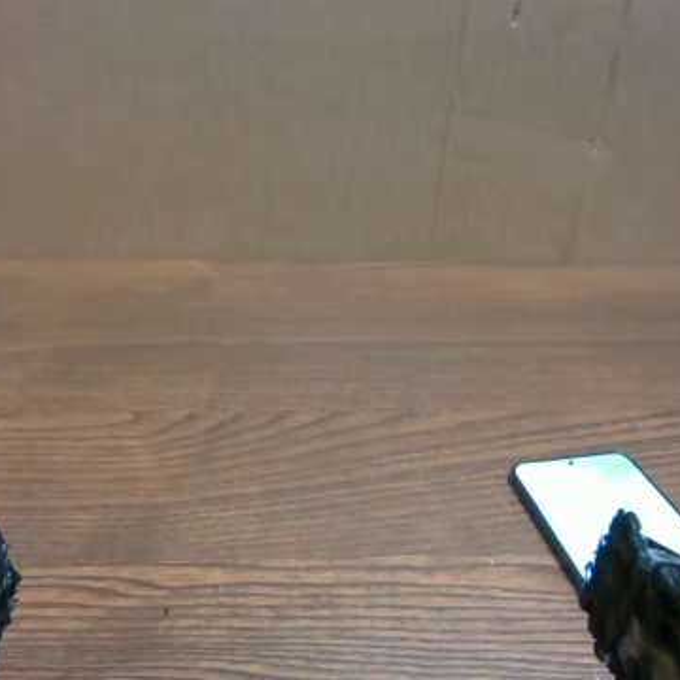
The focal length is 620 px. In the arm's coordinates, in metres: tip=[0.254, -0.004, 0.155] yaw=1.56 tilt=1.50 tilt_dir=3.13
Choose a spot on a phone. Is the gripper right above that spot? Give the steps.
Phone: at (571, 490)
Going straight down, the gripper lands: below the image
Error right in the image ≈ 0.151 m
Error up in the image ≈ 0.187 m
Image right, in the arm's axes = (cos(yaw), sin(yaw)) = (cos(1.56), sin(1.56)) = (0.011, 1.000)
Image up, in the arm's axes = (-sin(yaw), cos(yaw)) = (-1.000, 0.011)
Move = error right * image right + error up * image up = 0.151 * (0.011, 1.000) + 0.187 * (-1.000, 0.011) = (-0.185, 0.153) m
Goal = tip + move = (0.254, -0.004) + (-0.185, 0.153) = (0.069, 0.149) m
Distance to move = sqrt((-0.185)^2 + 0.153^2) = 0.240 m
Lined up (within 0.02 m)? 0.240 >= 0.02, so no
